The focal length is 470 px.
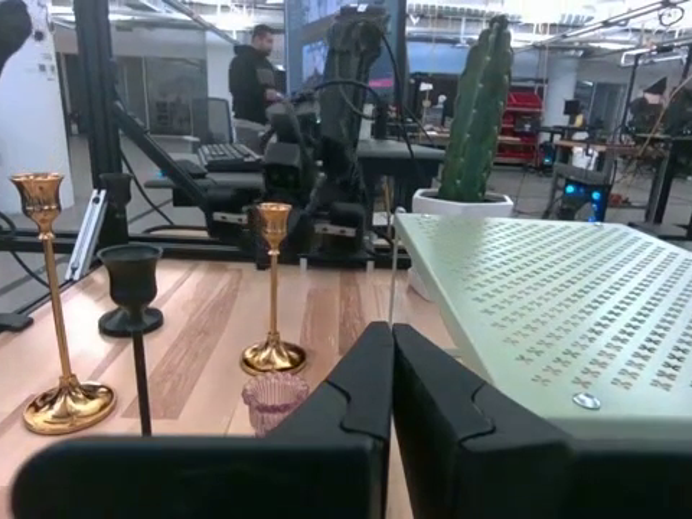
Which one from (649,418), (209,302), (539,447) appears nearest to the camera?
(539,447)

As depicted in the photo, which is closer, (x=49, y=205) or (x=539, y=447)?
(x=539, y=447)

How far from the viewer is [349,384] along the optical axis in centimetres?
7.3

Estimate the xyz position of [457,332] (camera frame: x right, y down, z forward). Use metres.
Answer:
(0.053, 0.035, 0.223)

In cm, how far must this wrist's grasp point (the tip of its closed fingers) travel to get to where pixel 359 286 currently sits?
57.3

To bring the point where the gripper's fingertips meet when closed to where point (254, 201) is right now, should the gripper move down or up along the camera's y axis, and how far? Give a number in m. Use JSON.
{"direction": "up", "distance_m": 0.090}

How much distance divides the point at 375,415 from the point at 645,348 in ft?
0.651

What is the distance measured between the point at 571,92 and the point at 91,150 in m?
4.489

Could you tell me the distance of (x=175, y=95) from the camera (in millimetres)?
4083

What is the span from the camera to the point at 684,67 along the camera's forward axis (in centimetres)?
370.4

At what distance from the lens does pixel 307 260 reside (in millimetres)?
747

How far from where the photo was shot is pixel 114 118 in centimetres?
69.1

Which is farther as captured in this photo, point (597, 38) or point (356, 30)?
point (597, 38)

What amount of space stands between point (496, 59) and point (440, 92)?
342.8 cm

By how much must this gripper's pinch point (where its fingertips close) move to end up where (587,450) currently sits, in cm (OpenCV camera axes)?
(0.7, -0.5, -7.4)

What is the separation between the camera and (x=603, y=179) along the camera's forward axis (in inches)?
155.46

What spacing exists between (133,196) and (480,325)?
0.797 meters

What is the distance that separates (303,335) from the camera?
52.9 centimetres

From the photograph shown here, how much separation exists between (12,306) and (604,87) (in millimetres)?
4793

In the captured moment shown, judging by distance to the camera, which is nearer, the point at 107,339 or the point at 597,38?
the point at 107,339

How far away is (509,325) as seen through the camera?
0.224 metres

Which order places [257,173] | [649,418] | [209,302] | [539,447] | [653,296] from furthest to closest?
[257,173] > [209,302] > [653,296] > [649,418] > [539,447]

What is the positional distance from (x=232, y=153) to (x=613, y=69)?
414.9 centimetres

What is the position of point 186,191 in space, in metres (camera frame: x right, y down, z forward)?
(-0.250, -0.107, 0.737)

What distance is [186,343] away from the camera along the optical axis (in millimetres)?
492

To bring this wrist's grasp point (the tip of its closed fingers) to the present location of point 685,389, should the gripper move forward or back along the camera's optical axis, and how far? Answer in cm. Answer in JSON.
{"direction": "forward", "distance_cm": 6.8}

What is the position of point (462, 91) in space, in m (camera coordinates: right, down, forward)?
(0.155, -0.224, 0.627)
